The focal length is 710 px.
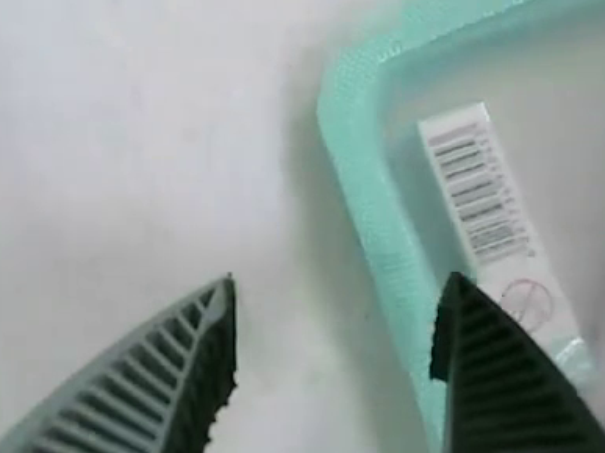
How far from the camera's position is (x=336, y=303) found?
159 mm

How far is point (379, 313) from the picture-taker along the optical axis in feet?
0.520

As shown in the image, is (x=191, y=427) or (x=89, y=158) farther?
(x=89, y=158)

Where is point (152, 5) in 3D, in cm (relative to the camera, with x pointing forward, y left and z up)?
(15.6, 3.4, 5.0)

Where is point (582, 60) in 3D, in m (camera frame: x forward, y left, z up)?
(0.152, -0.059, 0.035)

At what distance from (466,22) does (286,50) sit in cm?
3.9

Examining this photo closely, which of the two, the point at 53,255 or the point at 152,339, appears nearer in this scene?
the point at 152,339

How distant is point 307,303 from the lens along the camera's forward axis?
15.9cm

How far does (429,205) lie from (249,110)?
4.4 cm

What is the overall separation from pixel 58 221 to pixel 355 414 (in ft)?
0.260

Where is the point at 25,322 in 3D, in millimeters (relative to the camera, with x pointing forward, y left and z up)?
(162, 63, -22)

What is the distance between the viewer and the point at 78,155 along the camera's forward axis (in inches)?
6.27

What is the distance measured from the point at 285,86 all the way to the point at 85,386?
0.080 metres

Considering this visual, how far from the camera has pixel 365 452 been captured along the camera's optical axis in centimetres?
16.1

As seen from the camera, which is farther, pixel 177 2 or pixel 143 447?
pixel 177 2

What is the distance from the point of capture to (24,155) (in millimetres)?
160

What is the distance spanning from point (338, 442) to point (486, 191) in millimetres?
63

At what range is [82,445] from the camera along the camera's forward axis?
9.4 centimetres

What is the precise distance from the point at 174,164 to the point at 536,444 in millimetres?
96

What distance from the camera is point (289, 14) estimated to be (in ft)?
0.507

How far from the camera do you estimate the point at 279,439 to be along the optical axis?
6.35 inches
